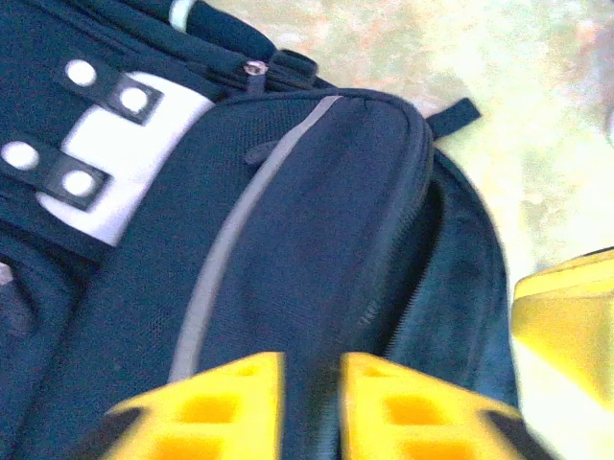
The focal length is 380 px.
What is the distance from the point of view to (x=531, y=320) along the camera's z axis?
0.402ft

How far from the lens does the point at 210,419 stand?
2.82 inches

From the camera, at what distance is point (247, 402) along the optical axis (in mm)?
67

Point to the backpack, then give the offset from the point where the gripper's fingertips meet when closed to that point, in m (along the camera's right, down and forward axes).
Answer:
(317, 211), offset (0.002, -0.035, 0.020)

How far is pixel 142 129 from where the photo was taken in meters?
0.230

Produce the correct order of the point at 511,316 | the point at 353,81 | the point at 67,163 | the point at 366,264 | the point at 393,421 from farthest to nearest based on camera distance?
the point at 353,81
the point at 67,163
the point at 511,316
the point at 366,264
the point at 393,421

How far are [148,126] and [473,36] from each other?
0.347 metres

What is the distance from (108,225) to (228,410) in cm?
17.8

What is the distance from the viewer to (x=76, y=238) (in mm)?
211

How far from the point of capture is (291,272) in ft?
0.348

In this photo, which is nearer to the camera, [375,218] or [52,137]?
[375,218]

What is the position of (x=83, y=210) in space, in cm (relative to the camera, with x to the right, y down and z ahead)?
(-12.8, -1.1, 21.5)

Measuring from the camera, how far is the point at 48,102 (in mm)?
229

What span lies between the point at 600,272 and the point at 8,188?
0.294 m

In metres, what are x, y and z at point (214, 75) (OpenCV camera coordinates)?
(-0.063, -0.105, 0.254)

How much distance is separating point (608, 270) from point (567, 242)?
0.238 metres

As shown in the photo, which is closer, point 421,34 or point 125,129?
point 125,129

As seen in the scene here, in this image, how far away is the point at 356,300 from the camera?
0.294 feet
